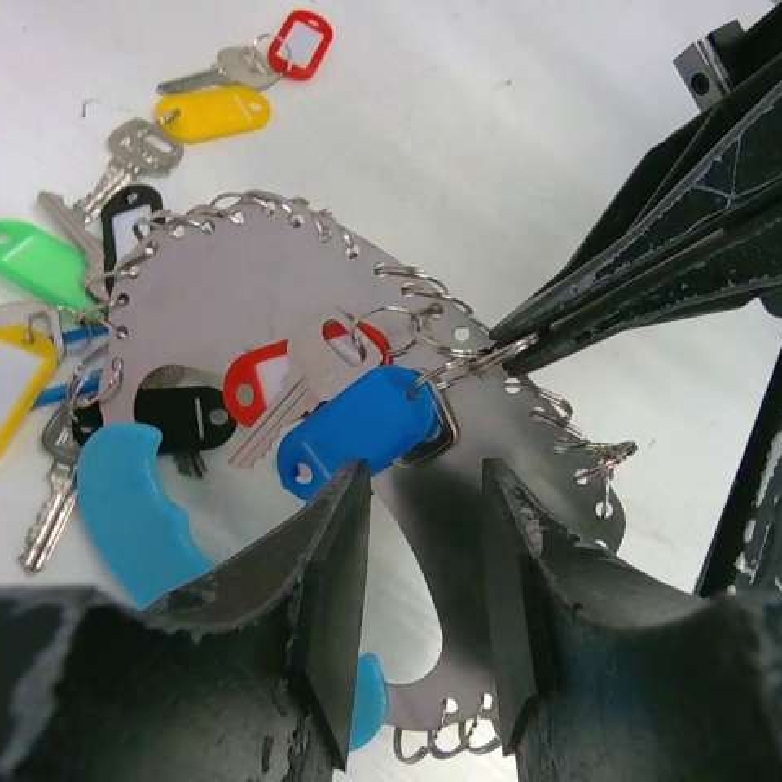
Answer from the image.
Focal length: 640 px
Relative to my fingers, the green tag at (23, 253) is on my left.
The blue-tagged key at (375, 422) lies roughly 2 centimeters from the fingertips.
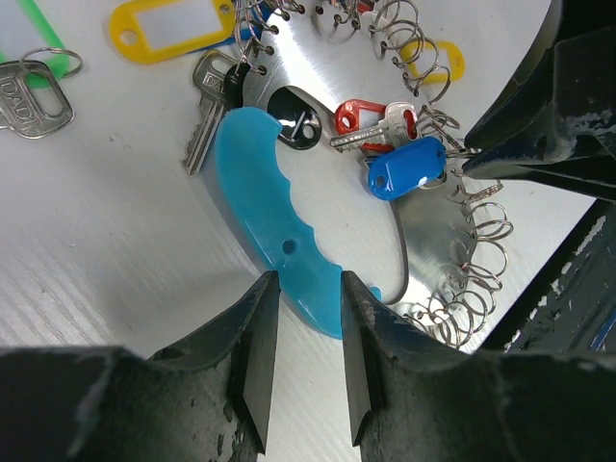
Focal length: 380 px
Relative to my fingers, the blue-tagged key at (400, 170) is on my right.
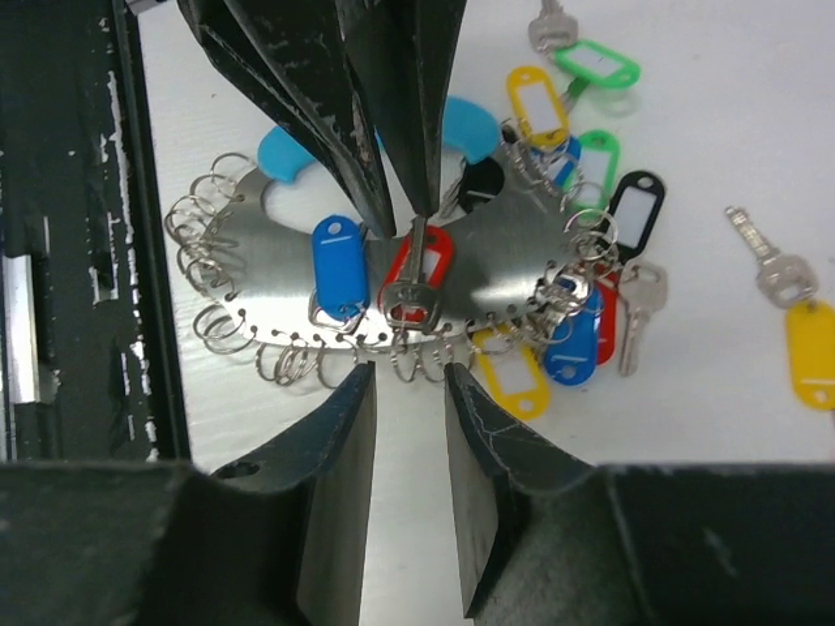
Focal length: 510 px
Relative to my fingers, the green tag at (609, 71) is on my right.
